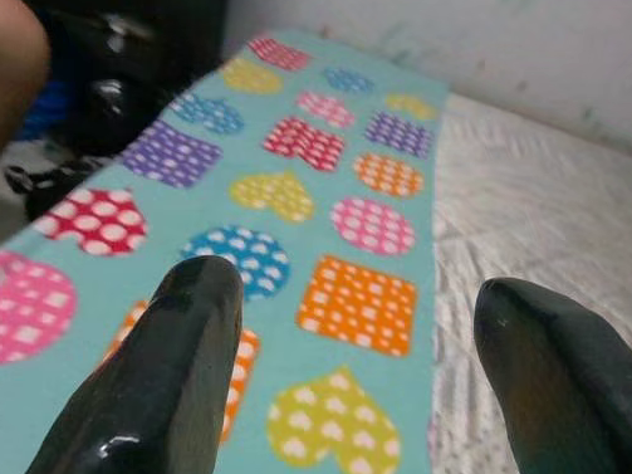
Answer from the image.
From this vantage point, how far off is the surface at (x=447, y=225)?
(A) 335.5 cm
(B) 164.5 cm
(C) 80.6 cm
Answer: C
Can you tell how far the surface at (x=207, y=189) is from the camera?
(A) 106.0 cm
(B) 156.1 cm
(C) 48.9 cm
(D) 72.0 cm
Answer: D
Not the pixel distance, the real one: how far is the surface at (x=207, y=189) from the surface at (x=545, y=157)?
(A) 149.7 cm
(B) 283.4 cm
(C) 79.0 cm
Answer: C
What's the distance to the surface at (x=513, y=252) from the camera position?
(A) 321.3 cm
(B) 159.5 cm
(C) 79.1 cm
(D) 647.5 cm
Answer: C
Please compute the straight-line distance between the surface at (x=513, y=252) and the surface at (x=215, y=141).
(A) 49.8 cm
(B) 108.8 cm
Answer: A
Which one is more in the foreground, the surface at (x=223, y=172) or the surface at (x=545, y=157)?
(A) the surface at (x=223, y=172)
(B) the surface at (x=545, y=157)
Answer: A
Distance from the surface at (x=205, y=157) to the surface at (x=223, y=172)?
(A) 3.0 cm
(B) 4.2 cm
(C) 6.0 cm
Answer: B
